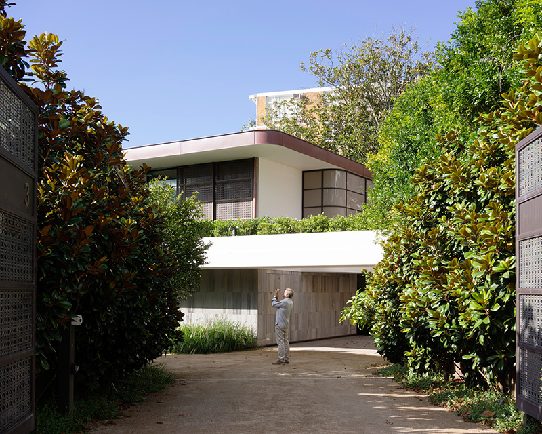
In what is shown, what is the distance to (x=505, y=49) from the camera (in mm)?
10305

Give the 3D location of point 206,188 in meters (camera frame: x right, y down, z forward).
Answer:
(-2.47, -1.11, 22.25)

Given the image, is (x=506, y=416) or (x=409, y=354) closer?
(x=506, y=416)

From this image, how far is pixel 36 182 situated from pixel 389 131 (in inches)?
458

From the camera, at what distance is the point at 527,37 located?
9.09 metres

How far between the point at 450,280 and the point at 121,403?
16.1ft

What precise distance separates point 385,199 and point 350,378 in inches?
182

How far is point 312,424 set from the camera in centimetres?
717

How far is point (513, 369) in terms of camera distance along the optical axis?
283 inches

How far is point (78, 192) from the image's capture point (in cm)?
592

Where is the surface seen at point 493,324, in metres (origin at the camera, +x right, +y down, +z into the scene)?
(2.61, 1.26, 6.75)

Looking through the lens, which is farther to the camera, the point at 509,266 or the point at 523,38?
the point at 523,38

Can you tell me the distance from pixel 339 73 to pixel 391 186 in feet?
66.6

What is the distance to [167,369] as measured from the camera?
40.5ft

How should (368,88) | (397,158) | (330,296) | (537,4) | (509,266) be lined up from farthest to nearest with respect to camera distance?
(368,88)
(330,296)
(397,158)
(537,4)
(509,266)

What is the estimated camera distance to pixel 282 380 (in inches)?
427

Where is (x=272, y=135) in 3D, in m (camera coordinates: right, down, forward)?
(0.06, -2.73, 19.44)

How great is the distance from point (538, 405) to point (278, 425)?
119 inches

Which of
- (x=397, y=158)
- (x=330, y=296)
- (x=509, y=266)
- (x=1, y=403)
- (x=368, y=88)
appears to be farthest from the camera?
(x=368, y=88)

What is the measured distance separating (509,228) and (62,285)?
16.3 ft

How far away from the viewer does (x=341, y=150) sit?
33594 millimetres

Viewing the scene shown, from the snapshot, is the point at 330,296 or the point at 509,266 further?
the point at 330,296

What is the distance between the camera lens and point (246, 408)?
8102mm
